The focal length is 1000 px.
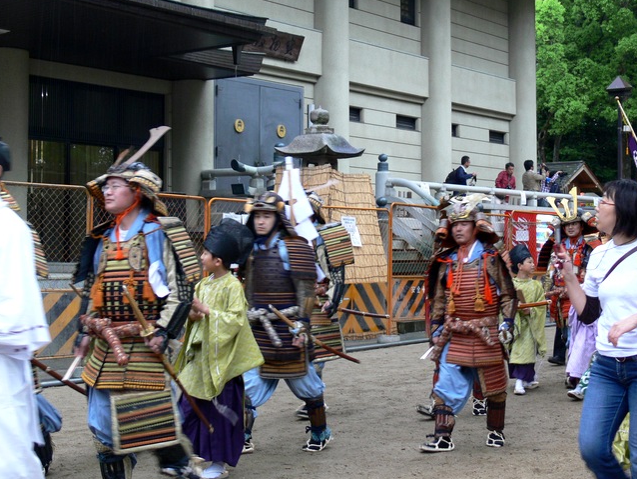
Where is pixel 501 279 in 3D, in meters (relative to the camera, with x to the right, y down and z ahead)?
(1.35, 0.29, 7.38)

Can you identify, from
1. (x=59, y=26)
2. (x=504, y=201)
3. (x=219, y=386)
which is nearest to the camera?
(x=219, y=386)

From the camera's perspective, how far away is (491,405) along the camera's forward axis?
7.52 m

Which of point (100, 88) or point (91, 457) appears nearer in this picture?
point (91, 457)

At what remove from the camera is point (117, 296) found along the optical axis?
546 centimetres

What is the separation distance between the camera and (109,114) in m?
17.2

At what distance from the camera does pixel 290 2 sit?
20.0 m

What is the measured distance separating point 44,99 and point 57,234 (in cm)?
545

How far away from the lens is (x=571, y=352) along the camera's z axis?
9340 millimetres

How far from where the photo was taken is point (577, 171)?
30.2 m

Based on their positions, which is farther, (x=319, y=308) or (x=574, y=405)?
(x=574, y=405)

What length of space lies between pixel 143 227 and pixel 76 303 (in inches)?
234

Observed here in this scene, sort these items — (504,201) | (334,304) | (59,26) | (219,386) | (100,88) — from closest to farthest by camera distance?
(219,386)
(334,304)
(59,26)
(100,88)
(504,201)

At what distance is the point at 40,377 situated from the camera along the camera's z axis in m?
10.5

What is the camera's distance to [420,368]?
39.0ft

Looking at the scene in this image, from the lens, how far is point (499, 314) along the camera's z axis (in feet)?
24.8

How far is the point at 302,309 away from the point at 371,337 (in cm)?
743

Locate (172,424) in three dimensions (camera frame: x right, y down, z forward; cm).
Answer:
(-81, 102, 552)

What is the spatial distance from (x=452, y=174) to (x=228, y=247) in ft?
47.6

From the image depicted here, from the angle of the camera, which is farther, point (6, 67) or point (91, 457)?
point (6, 67)

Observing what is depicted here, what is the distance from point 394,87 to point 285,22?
11.7 feet

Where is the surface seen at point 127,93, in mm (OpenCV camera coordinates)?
(-3382, -2579, 17528)

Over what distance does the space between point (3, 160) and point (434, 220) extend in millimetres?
12043
